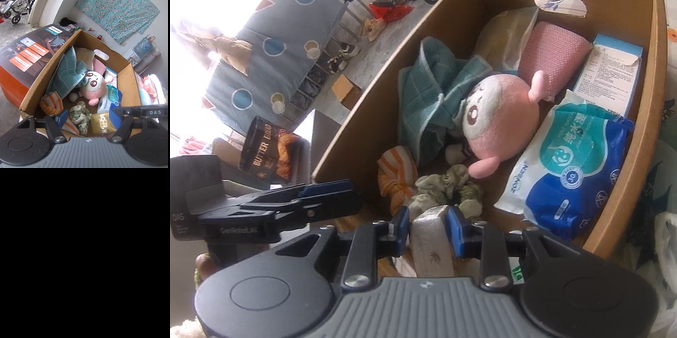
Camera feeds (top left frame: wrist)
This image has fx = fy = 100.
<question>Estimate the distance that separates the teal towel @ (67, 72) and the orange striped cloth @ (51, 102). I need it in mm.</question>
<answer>92</answer>
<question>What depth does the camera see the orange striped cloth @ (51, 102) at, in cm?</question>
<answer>21.0</answer>
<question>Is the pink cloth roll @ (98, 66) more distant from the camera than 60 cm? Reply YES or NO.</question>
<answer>NO</answer>
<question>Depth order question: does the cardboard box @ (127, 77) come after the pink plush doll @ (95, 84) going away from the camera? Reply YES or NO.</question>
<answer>YES</answer>
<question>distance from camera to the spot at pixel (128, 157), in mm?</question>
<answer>37</answer>
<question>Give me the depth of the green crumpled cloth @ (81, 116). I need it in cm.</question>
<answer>22.6</answer>
